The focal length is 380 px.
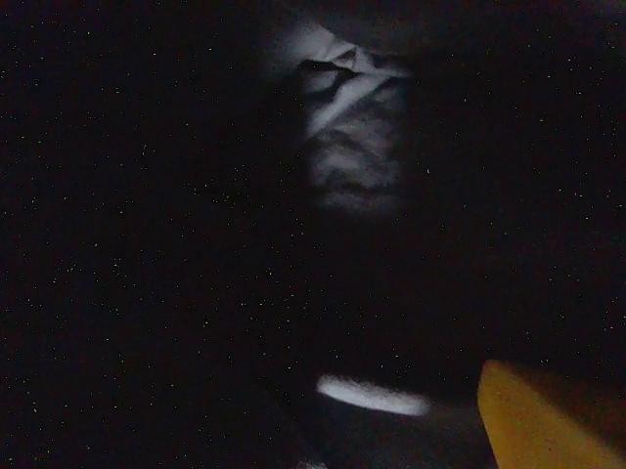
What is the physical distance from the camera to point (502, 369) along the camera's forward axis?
0.277ft

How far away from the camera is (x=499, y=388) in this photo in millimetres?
83

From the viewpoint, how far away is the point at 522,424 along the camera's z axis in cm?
7.5

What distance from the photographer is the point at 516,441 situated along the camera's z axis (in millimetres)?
77

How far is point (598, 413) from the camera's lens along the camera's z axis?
0.069 metres

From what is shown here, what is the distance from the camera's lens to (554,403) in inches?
2.68

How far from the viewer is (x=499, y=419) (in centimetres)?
8.4

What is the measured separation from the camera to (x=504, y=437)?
82 mm
